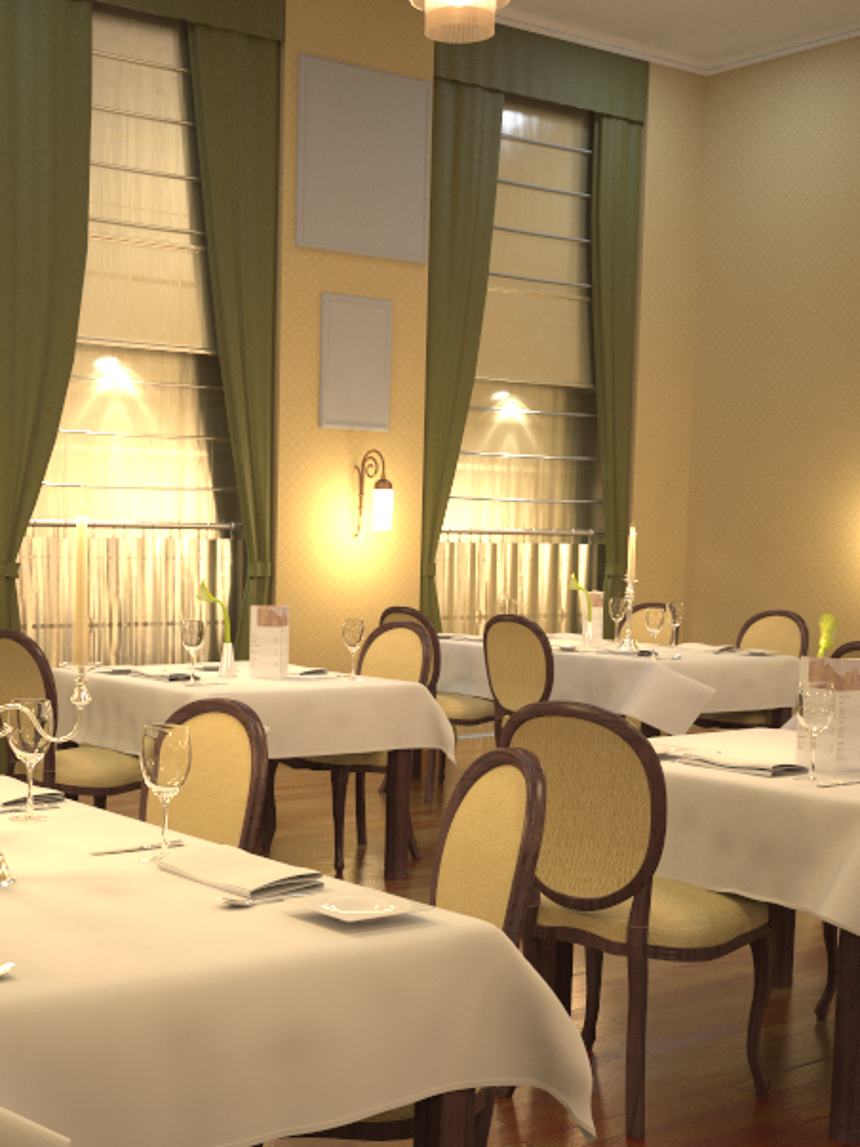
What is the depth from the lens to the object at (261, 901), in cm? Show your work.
Opposite edges: (221, 902), (314, 894)
True size across the view ≈ 14.2 cm
Size in pixels = √((314 − 221)² + (902 − 894)²) = 93 px
Focal length ≈ 1690 px
Distance = focal length × true size ÷ size in pixels = 1690 × 14.2 ÷ 93 = 258.0 cm
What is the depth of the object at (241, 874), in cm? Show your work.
Opposite edges: (179, 845), (317, 884)
True size across the view ≈ 23.1 cm
Size in pixels = √((317 − 179)² + (884 − 845)²) = 143 px
Distance = focal length × true size ÷ size in pixels = 1690 × 23.1 ÷ 143 = 273.0 cm
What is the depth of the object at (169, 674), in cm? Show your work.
Opposite edges: (132, 670), (200, 677)
True size across the view ≈ 25.5 cm
Size in pixels = √((200 − 132)² + (677 − 670)²) = 68 px
Distance = focal length × true size ÷ size in pixels = 1690 × 25.5 ÷ 68 = 633.8 cm
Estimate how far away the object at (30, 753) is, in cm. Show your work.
Opposite edges: (7, 704), (35, 817)
True size across the view ≈ 22.4 cm
Size in pixels = √((35 − 7)² + (817 − 704)²) = 116 px
Distance = focal length × true size ÷ size in pixels = 1690 × 22.4 ÷ 116 = 326.3 cm
